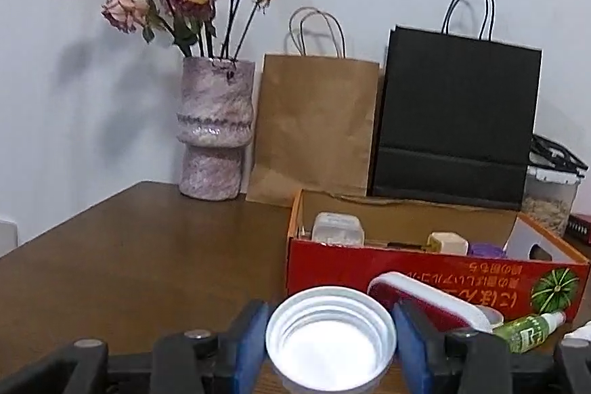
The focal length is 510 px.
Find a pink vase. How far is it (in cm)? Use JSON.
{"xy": [217, 89], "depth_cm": 79.4}
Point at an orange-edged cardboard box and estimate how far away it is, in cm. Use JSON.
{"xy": [544, 275], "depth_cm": 49.4}
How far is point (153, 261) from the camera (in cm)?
55.3
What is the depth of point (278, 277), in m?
0.561
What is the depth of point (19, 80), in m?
0.932
